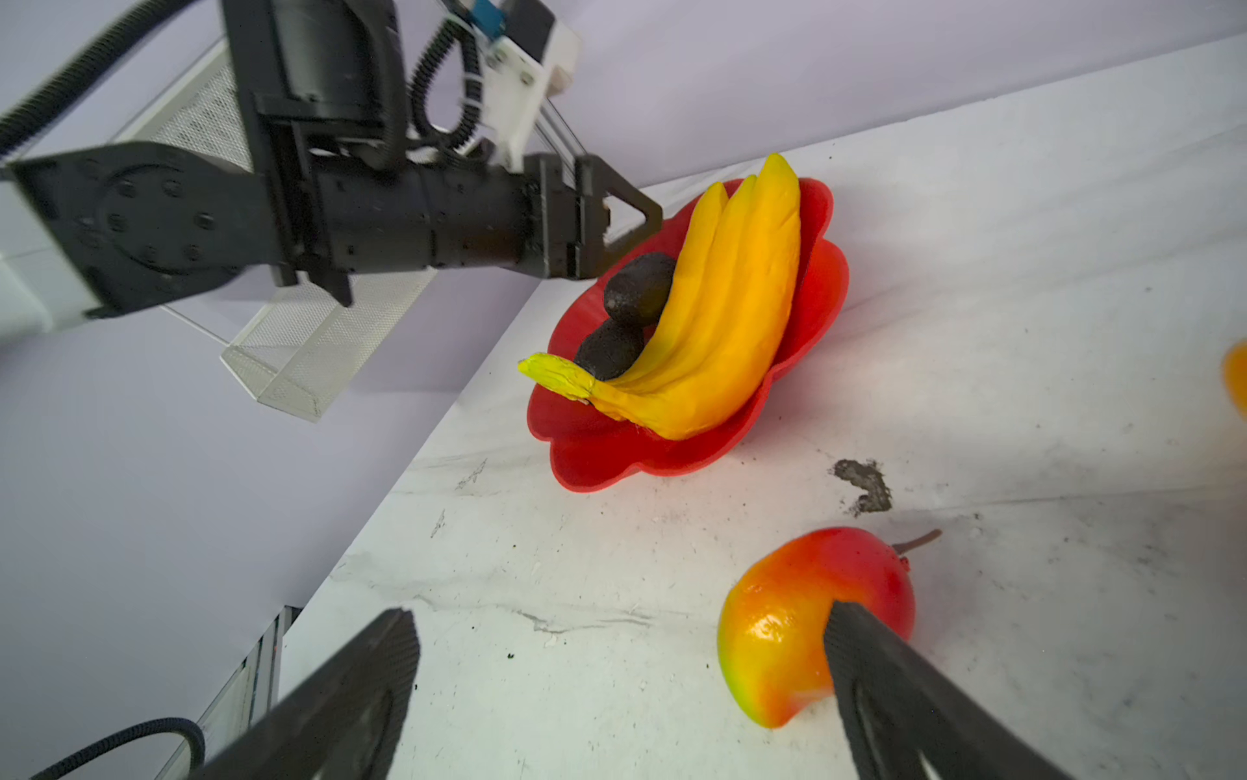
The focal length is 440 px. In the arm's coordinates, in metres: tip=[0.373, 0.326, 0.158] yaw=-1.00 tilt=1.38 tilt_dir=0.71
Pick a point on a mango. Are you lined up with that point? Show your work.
Mango: at (790, 627)
Going straight down, the gripper lands at: (830, 753)
Offset right in the image ≈ 0.011 m (as if seen from straight overhead; perspective puts the point's pixel left of the landing spot)
Offset up in the image ≈ 0.026 m
Image right, in the arm's axes = (cos(yaw), sin(yaw)) = (cos(-1.00), sin(-1.00)) = (0.540, -0.841)
Image up, in the arm's axes = (-sin(yaw), cos(yaw)) = (0.841, 0.540)
Move = offset right * image right + offset up * image up = 0.011 * (0.540, -0.841) + 0.026 * (0.841, 0.540) = (0.028, 0.005) m
New position = tip + move = (0.373, 0.326) + (0.028, 0.005) = (0.401, 0.331) m
Distance to move = sqrt(0.028^2 + 0.005^2) = 0.028 m
Lined up (within 0.02 m)? 0.028 >= 0.02, so no
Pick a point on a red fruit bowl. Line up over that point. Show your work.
Red fruit bowl: at (813, 282)
Going straight down, the gripper lands at: (830, 753)
Offset right in the image ≈ 0.080 m (as if seen from straight overhead; perspective puts the point's pixel left of the landing spot)
Offset up in the image ≈ 0.191 m
Image right, in the arm's axes = (cos(yaw), sin(yaw)) = (cos(-1.00), sin(-1.00)) = (0.540, -0.841)
Image up, in the arm's axes = (-sin(yaw), cos(yaw)) = (0.841, 0.540)
Move = offset right * image right + offset up * image up = 0.080 * (0.540, -0.841) + 0.191 * (0.841, 0.540) = (0.204, 0.036) m
New position = tip + move = (0.373, 0.326) + (0.204, 0.036) = (0.577, 0.362) m
Distance to move = sqrt(0.204^2 + 0.036^2) = 0.207 m
Lined up already (within 0.02 m)? 0.207 >= 0.02, so no
